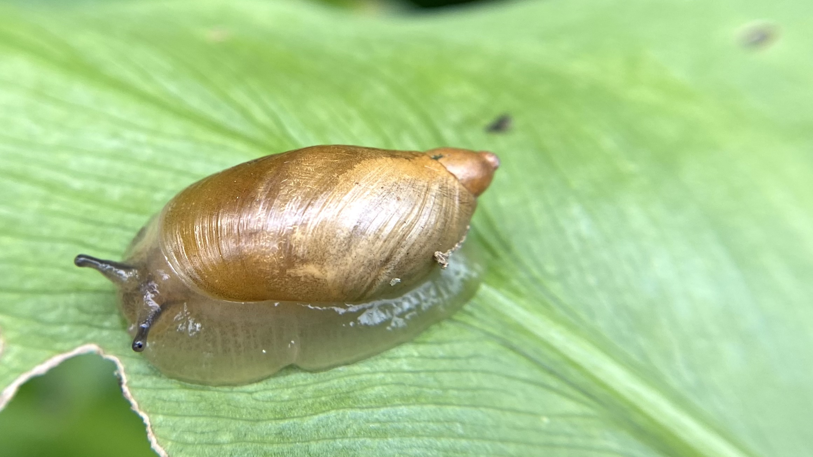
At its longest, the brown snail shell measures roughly 0.016m.
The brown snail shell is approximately 0.009m in width.
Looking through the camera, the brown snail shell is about 0.037m away.
